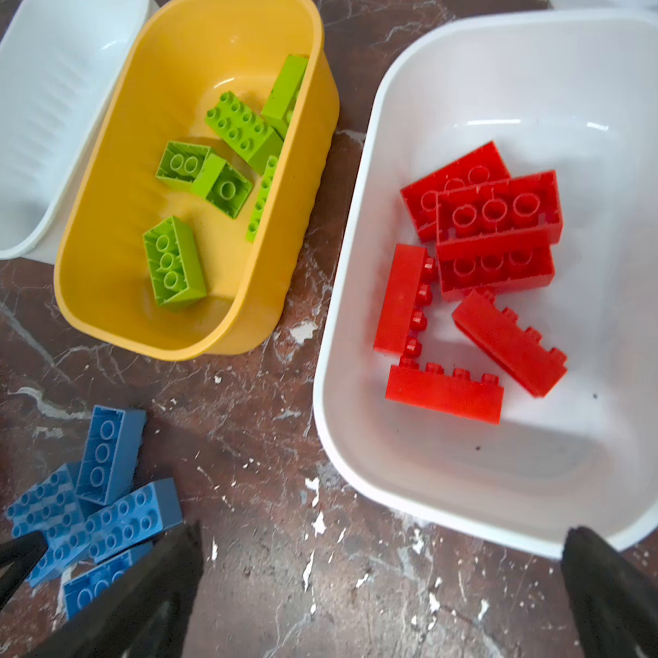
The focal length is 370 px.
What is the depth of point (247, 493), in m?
0.265
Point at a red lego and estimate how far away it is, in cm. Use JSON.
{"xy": [534, 364], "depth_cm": 19.5}
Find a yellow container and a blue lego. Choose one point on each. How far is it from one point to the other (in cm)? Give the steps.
Yellow container: pixel (209, 46), depth ≈ 30.2 cm
Blue lego: pixel (114, 435), depth ≈ 28.2 cm
Gap in the image plane ≈ 29.8 cm
Depth gap = 30.2 - 28.2 = 2.0 cm
Straight-line distance = √(gap in the image plane² + depth gap²) = √(29.8² + 2.0²) = 29.9 cm
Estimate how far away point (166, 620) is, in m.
0.081
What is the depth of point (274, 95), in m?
0.273
